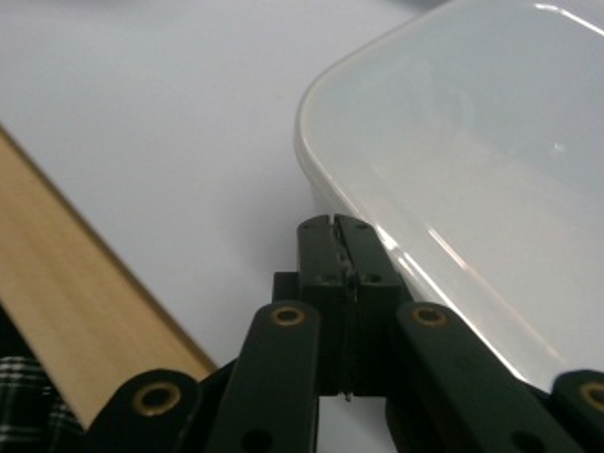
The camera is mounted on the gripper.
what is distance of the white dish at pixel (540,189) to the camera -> The white dish at pixel (540,189) sits about 0.177 metres away.
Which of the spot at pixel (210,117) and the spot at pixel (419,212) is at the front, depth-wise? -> the spot at pixel (419,212)
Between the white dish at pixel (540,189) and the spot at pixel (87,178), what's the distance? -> I get 0.210 metres.
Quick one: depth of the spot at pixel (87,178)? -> Depth: 0.200 metres.
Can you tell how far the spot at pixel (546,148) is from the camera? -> It's about 0.185 metres away.
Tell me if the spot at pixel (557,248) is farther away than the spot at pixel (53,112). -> No.
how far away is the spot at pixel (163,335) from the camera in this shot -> About 0.171 metres.
